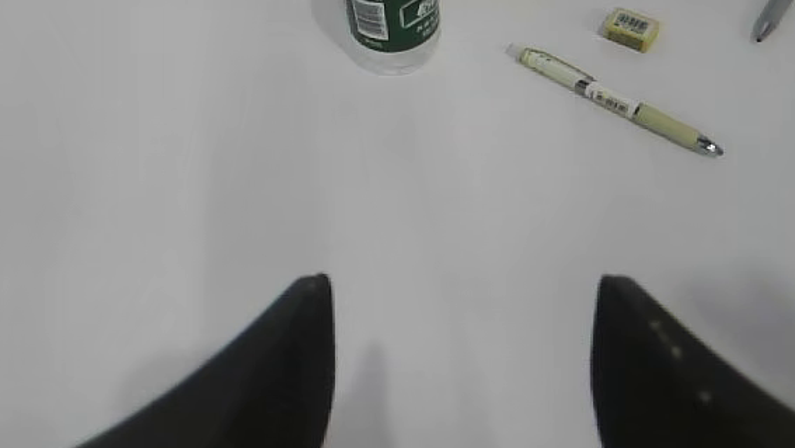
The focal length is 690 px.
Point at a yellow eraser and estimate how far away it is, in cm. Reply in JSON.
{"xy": [628, 28], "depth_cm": 45.6}
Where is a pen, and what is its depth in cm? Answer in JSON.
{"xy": [534, 59], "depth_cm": 44.9}
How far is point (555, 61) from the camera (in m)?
0.45
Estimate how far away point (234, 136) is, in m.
0.43
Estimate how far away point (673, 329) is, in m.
0.10
